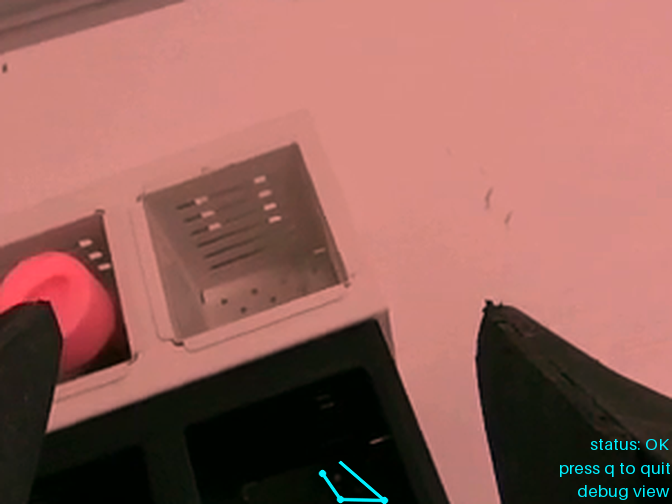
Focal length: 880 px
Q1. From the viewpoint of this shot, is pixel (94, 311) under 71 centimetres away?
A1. yes

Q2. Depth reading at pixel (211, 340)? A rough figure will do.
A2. approximately 35 centimetres

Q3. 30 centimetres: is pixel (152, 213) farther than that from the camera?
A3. yes

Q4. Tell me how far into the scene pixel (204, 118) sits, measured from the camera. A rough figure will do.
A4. approximately 56 centimetres

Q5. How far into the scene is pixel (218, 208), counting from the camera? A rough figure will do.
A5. approximately 42 centimetres

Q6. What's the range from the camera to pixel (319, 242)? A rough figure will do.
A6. approximately 47 centimetres

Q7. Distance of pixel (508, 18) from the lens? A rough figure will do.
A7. approximately 57 centimetres

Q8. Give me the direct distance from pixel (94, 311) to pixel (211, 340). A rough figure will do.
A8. approximately 5 centimetres

